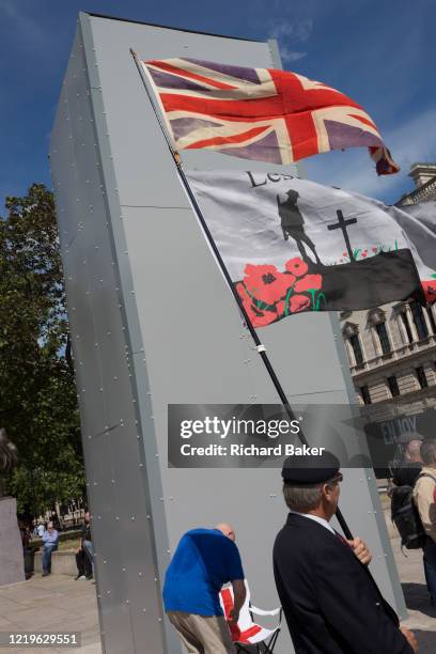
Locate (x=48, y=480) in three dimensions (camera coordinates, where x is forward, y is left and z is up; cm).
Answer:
(3325, 857, -776)

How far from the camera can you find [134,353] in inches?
220

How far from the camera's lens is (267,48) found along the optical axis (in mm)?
7152

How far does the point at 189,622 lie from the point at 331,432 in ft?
8.05

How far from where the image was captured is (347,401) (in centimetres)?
625

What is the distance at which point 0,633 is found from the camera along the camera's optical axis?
10117mm

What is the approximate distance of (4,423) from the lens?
26984 mm

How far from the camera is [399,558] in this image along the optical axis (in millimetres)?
10156

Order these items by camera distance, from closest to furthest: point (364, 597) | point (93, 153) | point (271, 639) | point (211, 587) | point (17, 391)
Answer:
1. point (364, 597)
2. point (211, 587)
3. point (271, 639)
4. point (93, 153)
5. point (17, 391)

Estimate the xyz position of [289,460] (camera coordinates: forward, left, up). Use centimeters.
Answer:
(294, -32, -60)

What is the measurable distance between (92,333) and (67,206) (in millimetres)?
1652

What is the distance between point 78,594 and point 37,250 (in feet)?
60.4

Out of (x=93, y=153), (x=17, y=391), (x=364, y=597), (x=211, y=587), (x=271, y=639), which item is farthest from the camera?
(x=17, y=391)

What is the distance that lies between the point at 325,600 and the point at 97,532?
4.69 m

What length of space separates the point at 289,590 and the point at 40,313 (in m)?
24.9

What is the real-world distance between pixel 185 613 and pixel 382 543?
8.45 feet

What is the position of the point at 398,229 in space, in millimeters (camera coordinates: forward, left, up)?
(4355, -1194, 648)

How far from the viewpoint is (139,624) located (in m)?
5.72

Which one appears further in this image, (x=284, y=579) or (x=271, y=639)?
(x=271, y=639)

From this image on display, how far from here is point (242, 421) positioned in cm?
583

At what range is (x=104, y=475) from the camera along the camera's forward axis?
6.43 metres

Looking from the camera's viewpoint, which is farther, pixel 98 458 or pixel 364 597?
pixel 98 458
